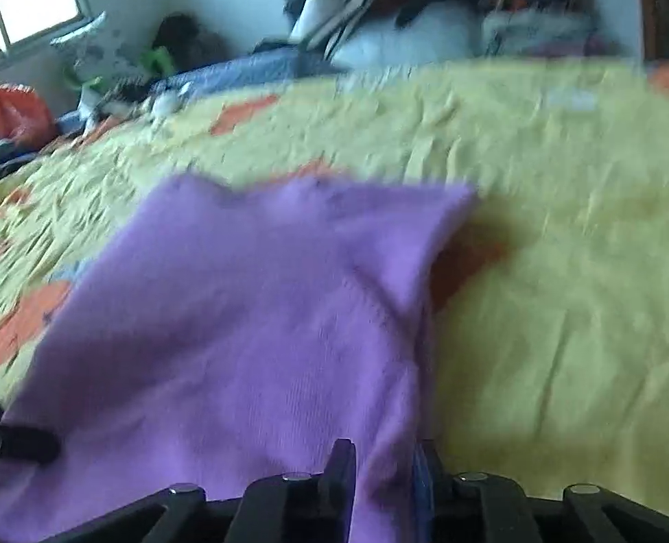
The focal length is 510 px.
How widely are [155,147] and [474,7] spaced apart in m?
1.547

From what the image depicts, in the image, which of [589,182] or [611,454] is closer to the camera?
[611,454]

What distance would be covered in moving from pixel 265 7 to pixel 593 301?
2928 mm

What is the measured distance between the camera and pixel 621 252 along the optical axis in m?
0.242

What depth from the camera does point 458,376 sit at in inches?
8.17

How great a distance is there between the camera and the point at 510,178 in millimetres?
341

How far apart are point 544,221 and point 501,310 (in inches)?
3.37

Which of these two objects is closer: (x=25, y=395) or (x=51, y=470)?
(x=51, y=470)

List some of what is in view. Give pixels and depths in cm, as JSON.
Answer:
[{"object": "red bag", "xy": [13, 107], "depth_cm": 150.4}]

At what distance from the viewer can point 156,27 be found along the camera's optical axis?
9.257 feet

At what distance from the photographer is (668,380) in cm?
16.9

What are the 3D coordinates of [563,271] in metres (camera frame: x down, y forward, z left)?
(-0.002, 0.243, -0.115)

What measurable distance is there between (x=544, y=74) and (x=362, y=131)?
0.230 metres

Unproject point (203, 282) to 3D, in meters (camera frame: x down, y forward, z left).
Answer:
(0.005, 0.279, 0.072)

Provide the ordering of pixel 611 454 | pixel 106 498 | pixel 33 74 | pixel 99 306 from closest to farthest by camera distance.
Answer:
pixel 611 454 < pixel 106 498 < pixel 99 306 < pixel 33 74

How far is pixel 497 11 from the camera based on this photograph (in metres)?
1.699

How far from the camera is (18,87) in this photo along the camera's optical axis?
5.054 ft

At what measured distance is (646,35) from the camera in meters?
1.791
